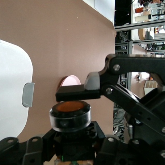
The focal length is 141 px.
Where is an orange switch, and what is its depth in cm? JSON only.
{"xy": [70, 114], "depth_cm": 11.2}
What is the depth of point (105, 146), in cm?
10.2
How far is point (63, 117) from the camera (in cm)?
10.9
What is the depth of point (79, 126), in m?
0.110
